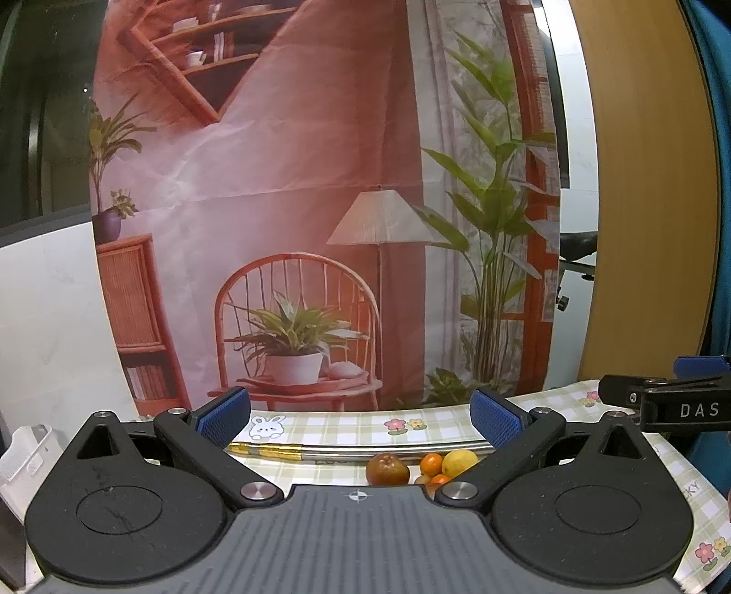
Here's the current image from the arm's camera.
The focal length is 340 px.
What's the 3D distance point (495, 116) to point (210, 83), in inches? 25.9 in
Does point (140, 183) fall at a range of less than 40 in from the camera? Yes
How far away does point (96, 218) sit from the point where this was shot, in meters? 0.641 m
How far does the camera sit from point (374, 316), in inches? 31.1 in
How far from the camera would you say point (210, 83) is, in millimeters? 586 mm
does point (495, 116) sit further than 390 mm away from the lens Yes
